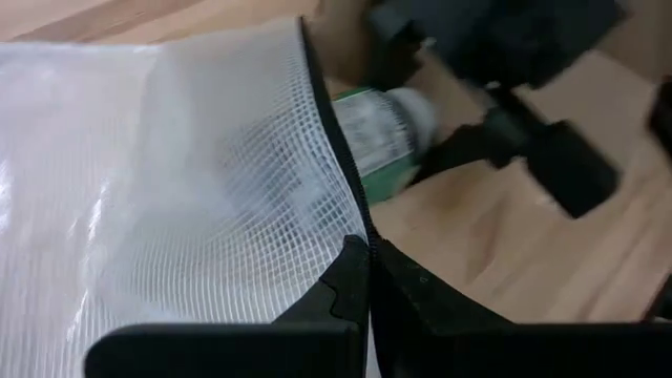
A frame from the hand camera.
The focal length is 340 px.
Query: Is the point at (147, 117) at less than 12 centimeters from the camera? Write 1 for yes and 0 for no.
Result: 0
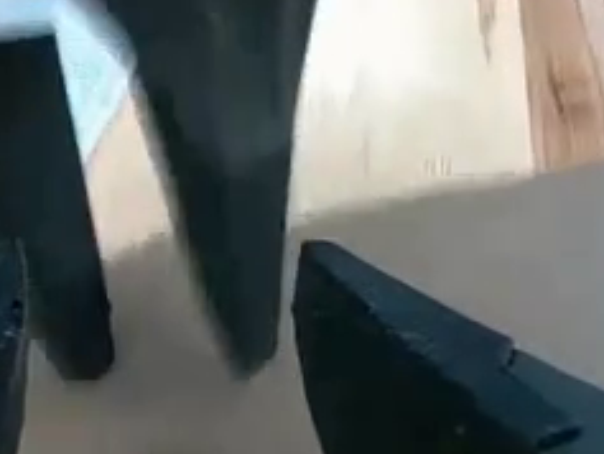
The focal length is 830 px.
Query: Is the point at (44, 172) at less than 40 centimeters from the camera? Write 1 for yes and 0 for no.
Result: 1
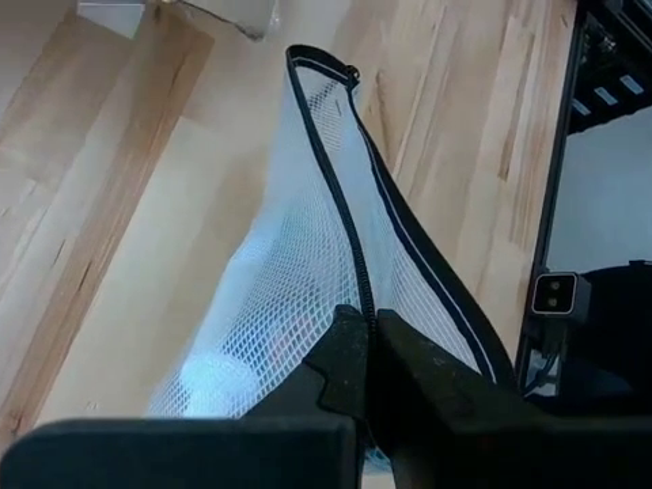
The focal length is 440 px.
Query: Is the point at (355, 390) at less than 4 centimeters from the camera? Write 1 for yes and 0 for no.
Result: 0
